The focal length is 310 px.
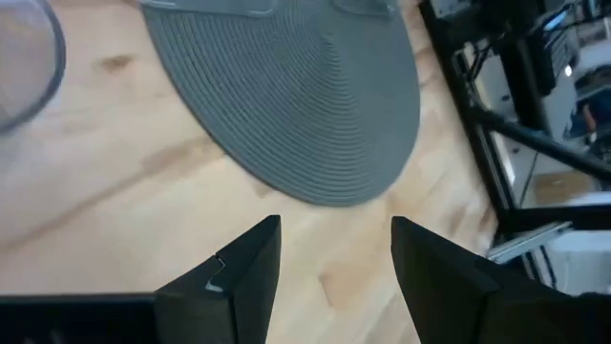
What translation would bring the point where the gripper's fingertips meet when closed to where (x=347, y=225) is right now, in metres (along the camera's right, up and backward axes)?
(0.030, -0.032, -0.201)

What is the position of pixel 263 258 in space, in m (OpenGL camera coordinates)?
(-0.011, -0.022, -0.080)

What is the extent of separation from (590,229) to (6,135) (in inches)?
28.05

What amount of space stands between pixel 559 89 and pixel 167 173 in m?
1.100

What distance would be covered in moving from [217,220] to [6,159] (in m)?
0.117

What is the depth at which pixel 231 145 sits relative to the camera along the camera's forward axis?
0.237 m

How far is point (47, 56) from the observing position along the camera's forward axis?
0.560 feet

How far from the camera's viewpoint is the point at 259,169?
0.250 metres

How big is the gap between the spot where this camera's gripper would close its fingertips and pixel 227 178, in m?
0.142

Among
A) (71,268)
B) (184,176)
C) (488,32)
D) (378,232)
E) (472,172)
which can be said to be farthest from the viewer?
(472,172)

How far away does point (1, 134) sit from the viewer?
0.154m

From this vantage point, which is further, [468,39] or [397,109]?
[468,39]

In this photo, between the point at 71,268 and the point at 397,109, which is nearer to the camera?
the point at 71,268

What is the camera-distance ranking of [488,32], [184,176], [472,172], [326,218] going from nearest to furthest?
[184,176] < [326,218] < [488,32] < [472,172]

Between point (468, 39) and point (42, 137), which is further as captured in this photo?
point (468, 39)

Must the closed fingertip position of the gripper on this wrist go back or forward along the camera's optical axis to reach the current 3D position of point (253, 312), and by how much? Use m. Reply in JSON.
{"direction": "back", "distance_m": 0.038}

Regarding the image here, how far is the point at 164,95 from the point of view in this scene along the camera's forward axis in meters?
0.210

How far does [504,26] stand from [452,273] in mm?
525

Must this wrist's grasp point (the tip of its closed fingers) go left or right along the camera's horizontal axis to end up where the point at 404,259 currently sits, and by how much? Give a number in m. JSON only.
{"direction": "right", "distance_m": 0.019}

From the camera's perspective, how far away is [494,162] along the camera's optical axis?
0.571 m

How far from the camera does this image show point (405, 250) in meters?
0.092

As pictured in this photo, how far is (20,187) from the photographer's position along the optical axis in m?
0.155

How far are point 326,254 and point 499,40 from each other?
0.436 m

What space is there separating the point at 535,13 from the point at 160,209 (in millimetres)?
523

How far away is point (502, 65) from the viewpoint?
2.428 ft

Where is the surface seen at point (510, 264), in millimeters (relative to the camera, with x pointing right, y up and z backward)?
(384, -170, -582)

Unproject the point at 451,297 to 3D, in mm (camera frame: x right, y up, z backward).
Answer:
(32, -28, -69)
